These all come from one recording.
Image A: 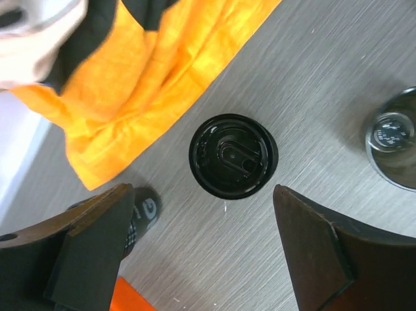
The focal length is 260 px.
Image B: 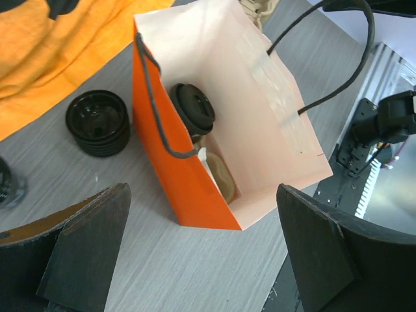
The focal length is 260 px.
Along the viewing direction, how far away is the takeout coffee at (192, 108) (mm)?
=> 366 millimeters
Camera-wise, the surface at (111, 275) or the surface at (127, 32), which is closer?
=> The surface at (111, 275)
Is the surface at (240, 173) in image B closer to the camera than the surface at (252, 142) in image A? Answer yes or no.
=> No
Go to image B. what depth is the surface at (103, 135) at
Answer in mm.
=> 387 millimeters
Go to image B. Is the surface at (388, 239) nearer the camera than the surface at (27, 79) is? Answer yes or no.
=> Yes
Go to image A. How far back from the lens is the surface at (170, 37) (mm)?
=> 268 millimeters
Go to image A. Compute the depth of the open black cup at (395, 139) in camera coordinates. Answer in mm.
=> 284 millimeters
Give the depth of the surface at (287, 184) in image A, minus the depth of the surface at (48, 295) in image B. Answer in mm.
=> 266 millimeters
